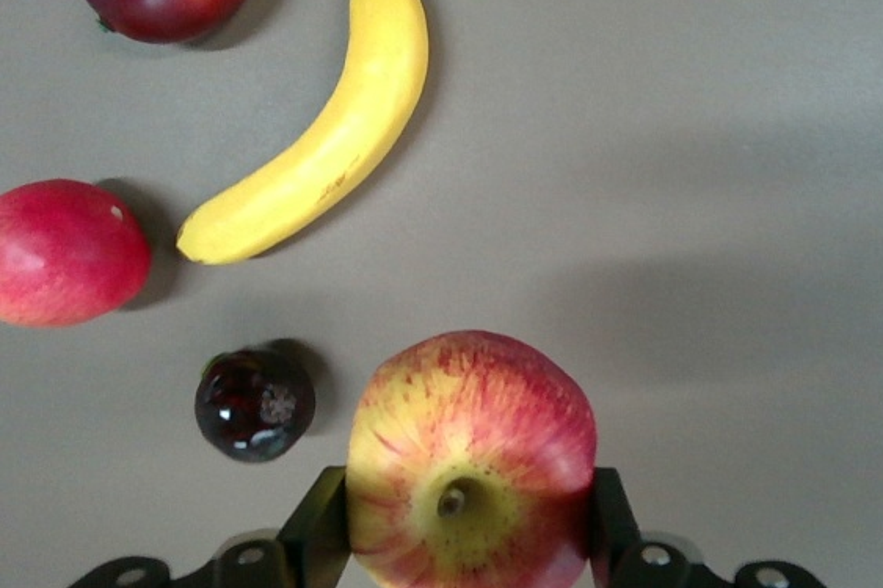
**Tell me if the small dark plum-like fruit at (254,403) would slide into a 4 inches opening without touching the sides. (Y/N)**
Y

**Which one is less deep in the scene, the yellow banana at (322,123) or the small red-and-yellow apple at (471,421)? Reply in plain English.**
Checking the yellow banana at (322,123) against the small red-and-yellow apple at (471,421), the one with less depth is the small red-and-yellow apple.

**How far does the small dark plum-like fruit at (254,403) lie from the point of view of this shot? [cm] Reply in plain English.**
In camera coordinates, the small dark plum-like fruit at (254,403) has a depth of 31.0 centimeters.

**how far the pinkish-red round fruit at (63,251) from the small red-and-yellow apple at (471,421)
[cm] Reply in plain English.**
In the real scene, the pinkish-red round fruit at (63,251) and the small red-and-yellow apple at (471,421) are separated by 25.6 centimeters, point to point.

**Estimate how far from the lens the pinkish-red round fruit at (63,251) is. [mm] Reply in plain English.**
The pinkish-red round fruit at (63,251) is at a depth of 288 millimeters.

